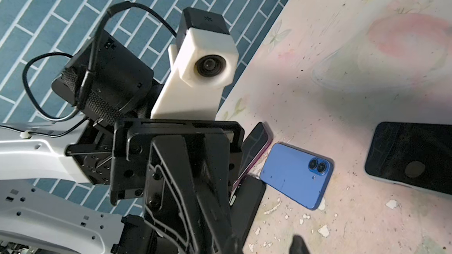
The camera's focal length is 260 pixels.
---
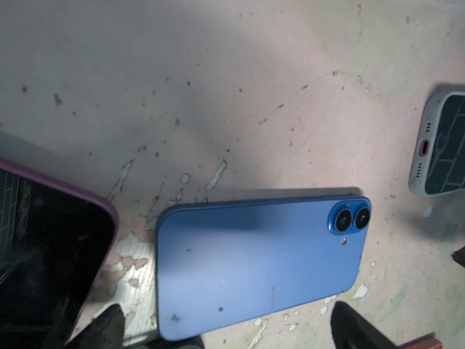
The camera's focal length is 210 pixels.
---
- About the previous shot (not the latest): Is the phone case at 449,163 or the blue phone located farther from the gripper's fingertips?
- the blue phone
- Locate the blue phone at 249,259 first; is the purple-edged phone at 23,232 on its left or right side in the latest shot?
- left
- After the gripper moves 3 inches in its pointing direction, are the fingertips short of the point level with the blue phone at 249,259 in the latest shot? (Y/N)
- N
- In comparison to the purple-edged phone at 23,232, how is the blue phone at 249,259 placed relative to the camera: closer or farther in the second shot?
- farther
